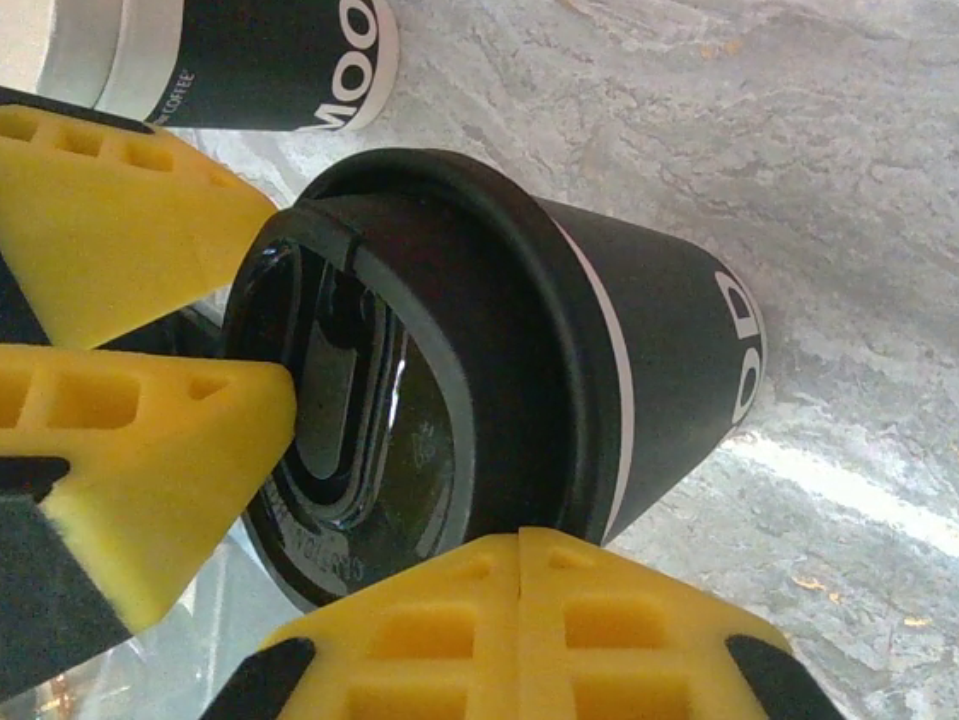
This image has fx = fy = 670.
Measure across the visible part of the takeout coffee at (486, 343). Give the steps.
Actual size ≈ 5.8 cm
Endpoints: (445, 151), (526, 524)
Apparent size = √((526 − 445)² + (524 − 151)²) = 382 px
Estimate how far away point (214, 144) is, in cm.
38.0
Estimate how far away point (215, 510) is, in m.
0.102
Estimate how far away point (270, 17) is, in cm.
22.2
